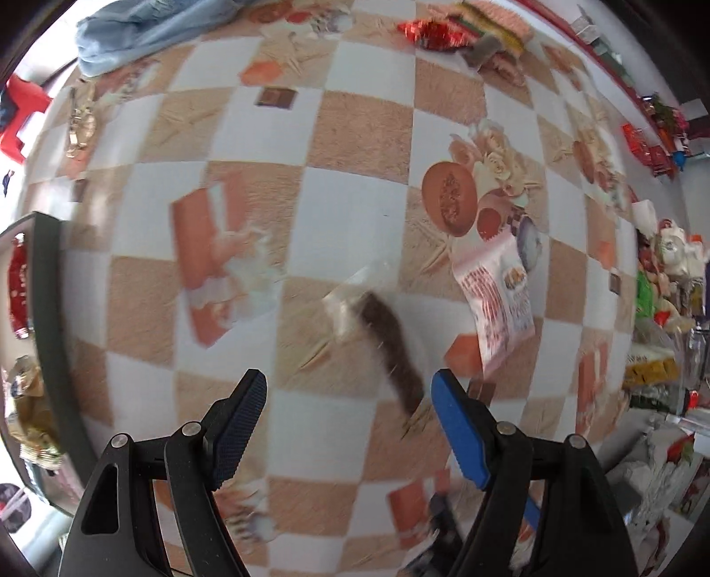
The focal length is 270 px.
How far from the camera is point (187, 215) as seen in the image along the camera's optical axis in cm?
13.7

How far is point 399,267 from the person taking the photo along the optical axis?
15.5cm

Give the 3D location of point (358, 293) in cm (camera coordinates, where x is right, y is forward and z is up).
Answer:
(0.4, 15.3, 0.5)

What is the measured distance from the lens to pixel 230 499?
147 millimetres

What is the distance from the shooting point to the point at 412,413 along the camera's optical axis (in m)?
0.161

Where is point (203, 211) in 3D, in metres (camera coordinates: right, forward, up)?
(-0.087, 0.139, 0.053)

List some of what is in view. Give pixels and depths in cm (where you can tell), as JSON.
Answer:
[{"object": "pink biscuit packet", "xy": [497, 302], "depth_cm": 16.0}, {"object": "blue cloth", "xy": [146, 30]}, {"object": "red foil snack", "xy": [426, 30]}, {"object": "dark-rimmed tray", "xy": [49, 310]}, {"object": "clear-wrapped dark snack bar", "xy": [386, 346]}]

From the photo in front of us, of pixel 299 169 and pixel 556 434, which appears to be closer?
pixel 299 169

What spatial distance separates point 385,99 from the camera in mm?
149

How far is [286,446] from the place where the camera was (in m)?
0.151

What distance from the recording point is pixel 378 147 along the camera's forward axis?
150 mm

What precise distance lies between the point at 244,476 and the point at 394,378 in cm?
12.3

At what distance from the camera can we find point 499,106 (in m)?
0.164

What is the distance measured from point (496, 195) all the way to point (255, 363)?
0.193 m

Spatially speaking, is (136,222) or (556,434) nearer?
(136,222)

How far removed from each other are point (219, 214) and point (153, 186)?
59 millimetres

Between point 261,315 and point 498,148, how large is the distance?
207 millimetres

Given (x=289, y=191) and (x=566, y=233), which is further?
(x=566, y=233)
